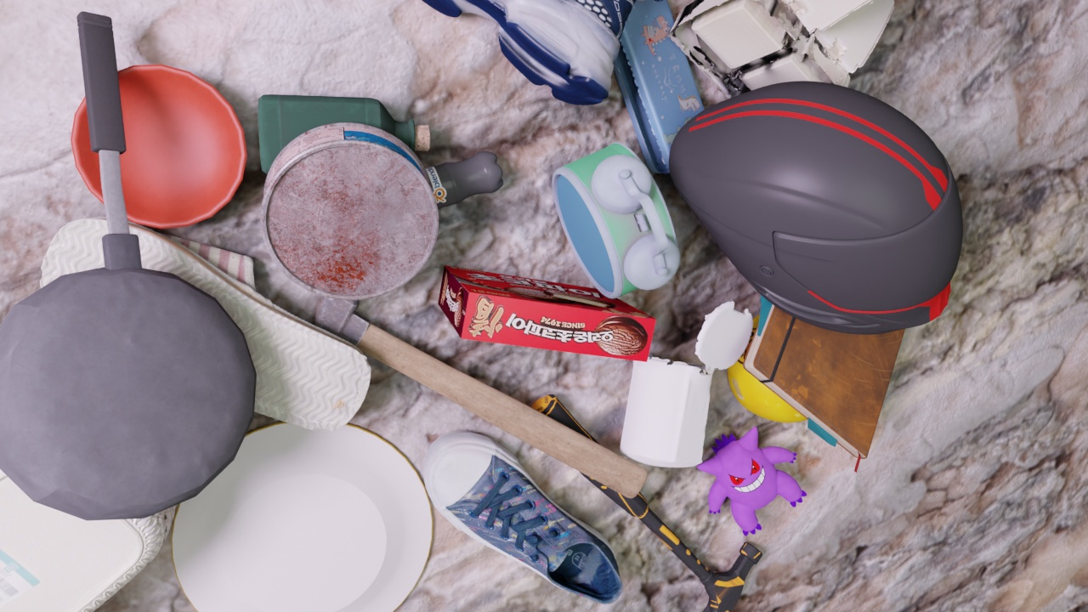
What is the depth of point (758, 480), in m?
0.768
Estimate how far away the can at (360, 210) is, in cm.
60.0
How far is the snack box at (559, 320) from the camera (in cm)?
66.1
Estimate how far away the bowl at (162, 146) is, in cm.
60.7
